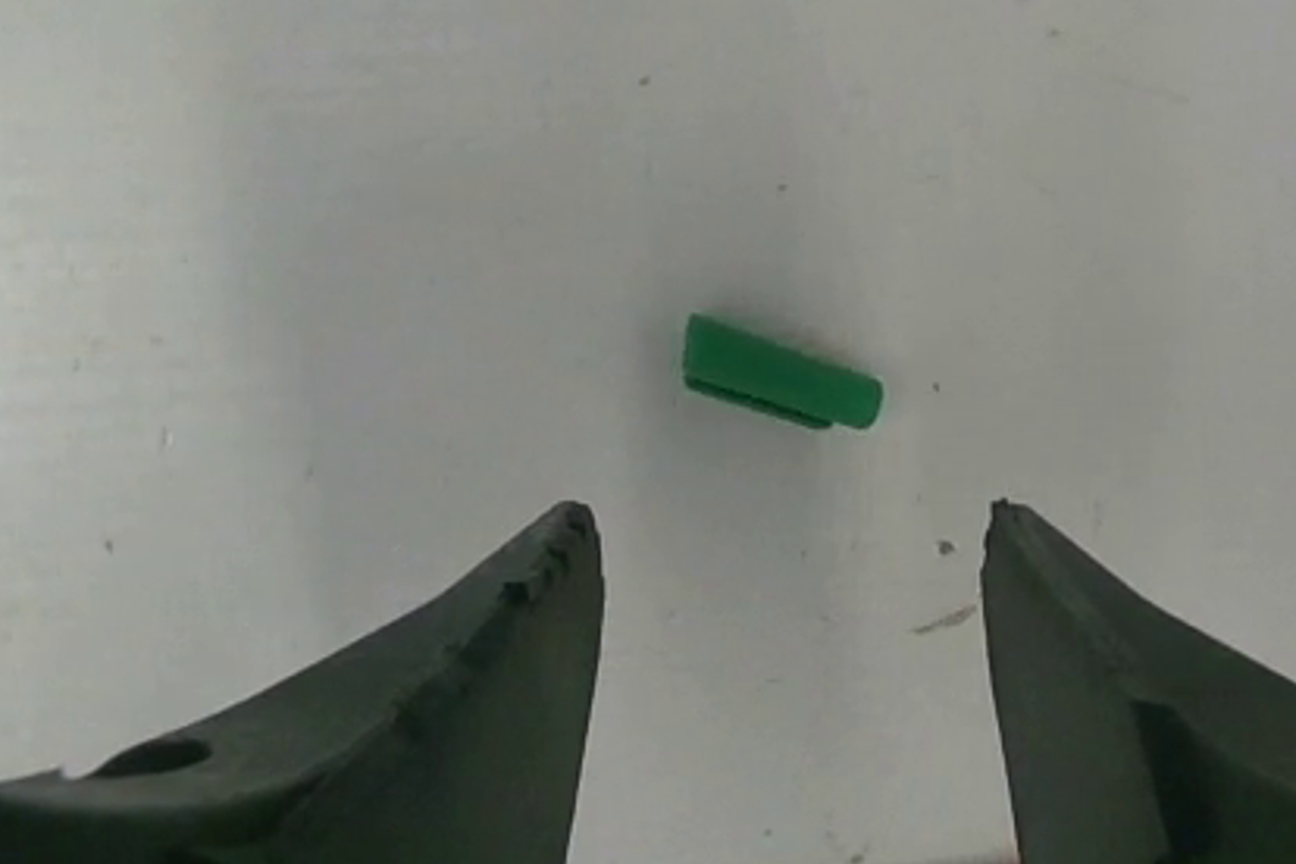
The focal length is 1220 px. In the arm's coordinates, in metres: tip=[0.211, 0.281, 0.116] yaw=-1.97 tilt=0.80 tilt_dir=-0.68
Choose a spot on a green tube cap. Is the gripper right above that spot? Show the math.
Green tube cap: pixel (734, 367)
Going straight down, the gripper lands at: (665, 416)
Offset right in the image ≈ 0.012 m
Offset up in the image ≈ 0.010 m
Image right, in the arm's axes = (cos(yaw), sin(yaw)) = (cos(-1.97), sin(-1.97)) = (-0.389, -0.921)
Image up, in the arm's axes = (-sin(yaw), cos(yaw)) = (0.921, -0.389)
Move = offset right · image right + offset up · image up = 0.012 · (-0.389, -0.921) + 0.010 · (0.921, -0.389) = (0.005, -0.015) m
New position = tip + move = (0.211, 0.281) + (0.005, -0.015) = (0.216, 0.266) m
Distance to move = √(0.005² + (-0.015)²) = 0.016 m
Lined up (within 0.02 m)? 0.016 < 0.02, so yes
